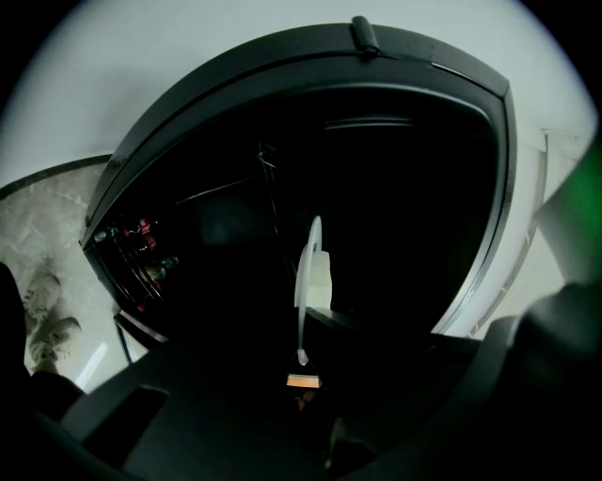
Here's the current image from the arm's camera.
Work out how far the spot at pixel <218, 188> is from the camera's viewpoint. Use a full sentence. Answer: The spot at pixel <218, 188> is at a depth of 37.6 cm.
